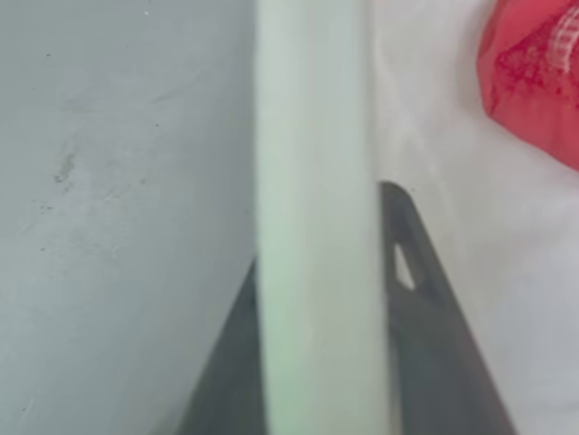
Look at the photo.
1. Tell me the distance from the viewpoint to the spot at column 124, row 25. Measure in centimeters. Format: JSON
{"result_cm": 44.5}
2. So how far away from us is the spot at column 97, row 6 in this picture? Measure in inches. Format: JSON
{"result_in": 17.5}
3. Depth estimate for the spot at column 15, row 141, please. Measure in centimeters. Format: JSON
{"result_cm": 45.0}
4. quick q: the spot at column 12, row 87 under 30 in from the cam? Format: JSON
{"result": true}
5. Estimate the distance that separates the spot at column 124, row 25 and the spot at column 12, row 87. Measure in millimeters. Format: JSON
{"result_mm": 82}
